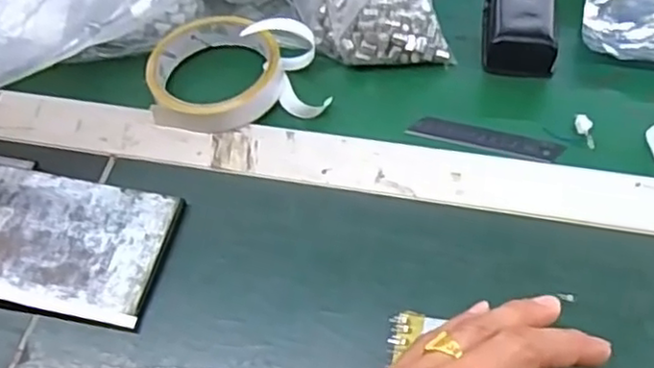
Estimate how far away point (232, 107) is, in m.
0.46
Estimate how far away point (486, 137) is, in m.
0.45
